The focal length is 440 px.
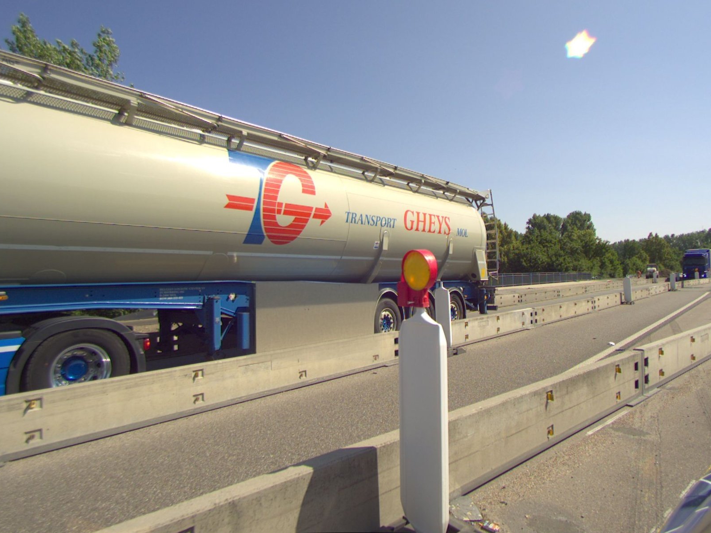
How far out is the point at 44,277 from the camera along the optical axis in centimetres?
516

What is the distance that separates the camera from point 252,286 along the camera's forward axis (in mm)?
7234

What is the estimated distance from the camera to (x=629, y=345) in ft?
27.2

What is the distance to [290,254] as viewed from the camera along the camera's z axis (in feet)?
24.6

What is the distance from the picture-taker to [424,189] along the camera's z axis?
35.4 feet

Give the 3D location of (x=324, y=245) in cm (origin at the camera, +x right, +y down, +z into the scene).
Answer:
(-56, -36, 786)

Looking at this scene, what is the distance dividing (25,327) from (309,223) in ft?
13.4

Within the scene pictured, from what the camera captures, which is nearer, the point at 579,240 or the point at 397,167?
the point at 397,167

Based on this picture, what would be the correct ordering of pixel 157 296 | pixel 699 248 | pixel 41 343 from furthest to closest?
pixel 699 248
pixel 157 296
pixel 41 343

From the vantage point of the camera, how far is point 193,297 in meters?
6.48

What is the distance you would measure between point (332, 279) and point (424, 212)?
2769 millimetres

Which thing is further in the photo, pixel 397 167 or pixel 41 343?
pixel 397 167

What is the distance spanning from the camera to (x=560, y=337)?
31.6ft

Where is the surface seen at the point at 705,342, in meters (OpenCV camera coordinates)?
(5.50, 1.15, 6.88)

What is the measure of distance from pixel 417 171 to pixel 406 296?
2.84 m

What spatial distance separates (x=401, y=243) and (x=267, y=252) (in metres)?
3.36

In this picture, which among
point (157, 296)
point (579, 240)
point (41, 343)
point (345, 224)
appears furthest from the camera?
point (579, 240)

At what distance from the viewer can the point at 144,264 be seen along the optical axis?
584cm

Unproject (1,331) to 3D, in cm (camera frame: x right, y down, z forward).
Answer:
(-403, 71, 507)

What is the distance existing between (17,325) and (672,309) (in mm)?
18858

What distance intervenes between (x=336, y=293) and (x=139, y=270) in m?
3.22

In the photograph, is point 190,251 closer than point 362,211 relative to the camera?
Yes

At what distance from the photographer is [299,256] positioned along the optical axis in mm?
7677
